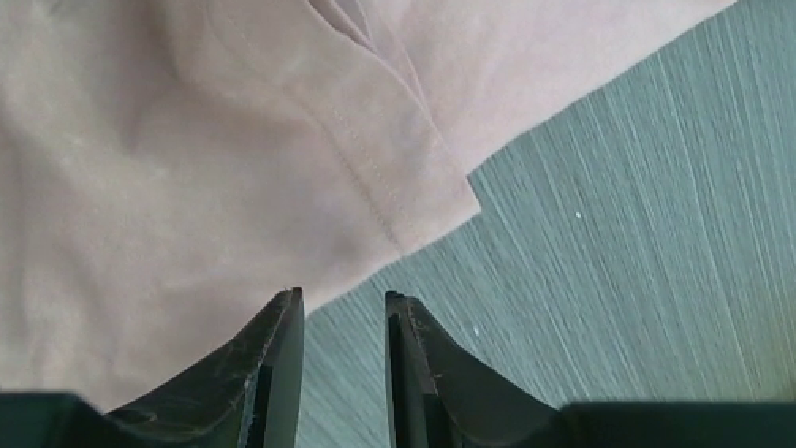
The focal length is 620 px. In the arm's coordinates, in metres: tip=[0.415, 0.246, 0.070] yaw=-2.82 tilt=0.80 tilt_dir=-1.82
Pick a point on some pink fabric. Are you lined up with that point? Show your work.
Pink fabric: at (163, 91)
Going straight down, the gripper lands at: (287, 273)
Error right in the image ~ -0.030 m
Error up in the image ~ 0.051 m
Image right, in the arm's axes = (cos(yaw), sin(yaw)) = (cos(-2.82), sin(-2.82)) = (-0.949, -0.316)
Image up, in the arm's axes = (-sin(yaw), cos(yaw)) = (0.316, -0.949)
Move = error right * image right + error up * image up = -0.030 * (-0.949, -0.316) + 0.051 * (0.316, -0.949) = (0.045, -0.039) m
Target = tip + move = (0.415, 0.246) + (0.045, -0.039) = (0.460, 0.207) m
Distance to move = sqrt(0.045**2 + (-0.039)**2) = 0.060 m
Lined up (within 0.02 m)? 0.060 >= 0.02, so no
